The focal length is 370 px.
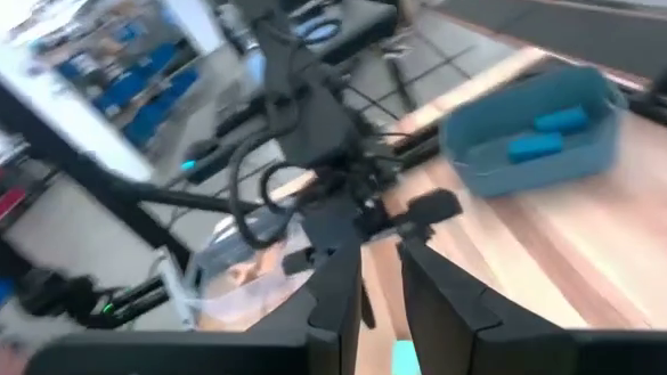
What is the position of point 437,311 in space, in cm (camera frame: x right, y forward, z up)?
(2.1, 7.2, -2.5)

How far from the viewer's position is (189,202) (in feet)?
1.994

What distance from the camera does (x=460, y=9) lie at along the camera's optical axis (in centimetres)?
362.4

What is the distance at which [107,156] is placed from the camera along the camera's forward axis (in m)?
3.918

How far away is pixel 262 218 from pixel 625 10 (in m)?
2.732

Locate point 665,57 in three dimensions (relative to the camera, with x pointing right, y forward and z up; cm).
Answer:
(159.4, 171.9, 62.5)

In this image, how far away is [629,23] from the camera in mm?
2089

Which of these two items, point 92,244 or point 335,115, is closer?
point 335,115

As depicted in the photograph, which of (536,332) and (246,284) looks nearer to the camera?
(536,332)

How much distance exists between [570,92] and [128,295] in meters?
0.858

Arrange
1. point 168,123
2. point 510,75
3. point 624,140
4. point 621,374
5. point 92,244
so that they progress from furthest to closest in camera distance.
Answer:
point 168,123 → point 92,244 → point 510,75 → point 624,140 → point 621,374

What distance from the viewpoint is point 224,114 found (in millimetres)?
1157

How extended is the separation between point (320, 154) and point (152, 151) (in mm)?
4584

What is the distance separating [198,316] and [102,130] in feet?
13.135

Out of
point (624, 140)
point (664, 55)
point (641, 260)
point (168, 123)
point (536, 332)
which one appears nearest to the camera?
point (536, 332)

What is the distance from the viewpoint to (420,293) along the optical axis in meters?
0.083

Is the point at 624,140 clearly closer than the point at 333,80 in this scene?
No

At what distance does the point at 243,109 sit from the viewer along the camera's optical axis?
3.569ft

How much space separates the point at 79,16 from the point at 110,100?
867 millimetres

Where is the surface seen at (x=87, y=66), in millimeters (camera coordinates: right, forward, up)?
(-2604, 4004, 1277)

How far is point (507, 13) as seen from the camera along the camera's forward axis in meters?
3.037

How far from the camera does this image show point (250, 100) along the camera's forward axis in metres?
1.095

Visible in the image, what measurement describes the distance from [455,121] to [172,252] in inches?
20.38
